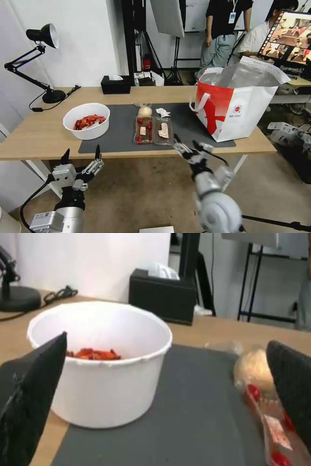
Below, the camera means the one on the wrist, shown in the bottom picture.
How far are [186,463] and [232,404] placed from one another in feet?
0.535

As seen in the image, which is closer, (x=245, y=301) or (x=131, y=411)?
(x=131, y=411)

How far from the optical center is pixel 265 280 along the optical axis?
9.813ft

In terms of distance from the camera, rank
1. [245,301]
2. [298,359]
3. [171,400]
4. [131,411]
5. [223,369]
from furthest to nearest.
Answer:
[245,301] → [223,369] → [171,400] → [131,411] → [298,359]

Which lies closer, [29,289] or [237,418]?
[237,418]

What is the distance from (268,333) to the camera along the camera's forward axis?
80.1 cm

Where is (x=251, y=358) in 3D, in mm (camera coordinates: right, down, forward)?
(189, 13, 519)

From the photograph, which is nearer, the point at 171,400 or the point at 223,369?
the point at 171,400

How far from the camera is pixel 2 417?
0.247ft

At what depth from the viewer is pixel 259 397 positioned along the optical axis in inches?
18.26

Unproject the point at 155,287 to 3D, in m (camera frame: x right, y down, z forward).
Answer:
(0.000, -0.135, 0.754)

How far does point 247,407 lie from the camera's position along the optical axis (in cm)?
46.4

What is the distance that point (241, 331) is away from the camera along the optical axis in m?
0.791

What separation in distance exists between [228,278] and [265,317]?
1.772 feet

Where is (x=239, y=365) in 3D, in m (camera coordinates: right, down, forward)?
(0.169, 0.023, 0.528)

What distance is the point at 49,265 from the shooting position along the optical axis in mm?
885

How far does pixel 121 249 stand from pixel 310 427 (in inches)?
32.43

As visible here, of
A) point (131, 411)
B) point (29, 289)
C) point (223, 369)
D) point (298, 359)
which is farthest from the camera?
point (29, 289)

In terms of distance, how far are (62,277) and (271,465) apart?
0.795m

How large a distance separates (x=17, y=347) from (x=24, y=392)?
0.525 meters

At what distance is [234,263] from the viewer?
119.13 inches

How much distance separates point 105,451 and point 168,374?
0.214 m

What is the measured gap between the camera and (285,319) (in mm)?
2894
